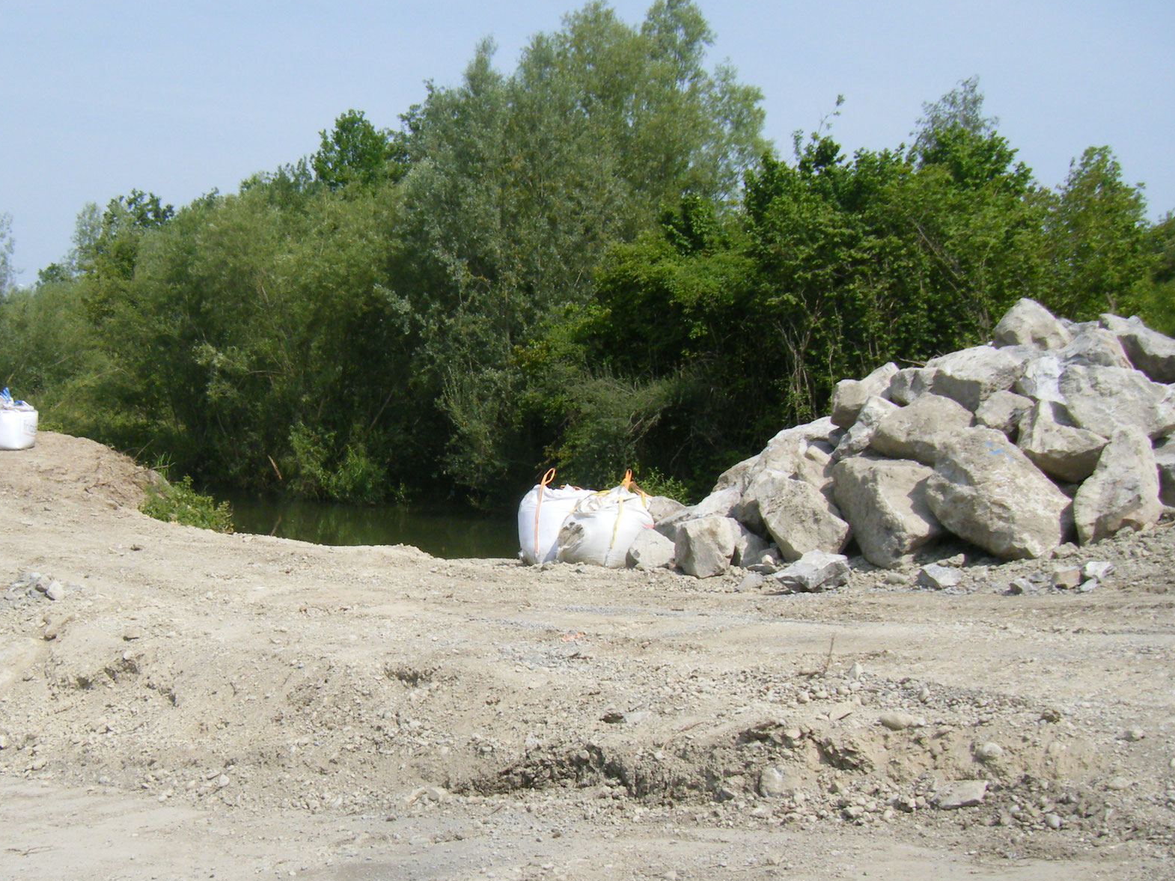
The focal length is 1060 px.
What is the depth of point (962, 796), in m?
4.461
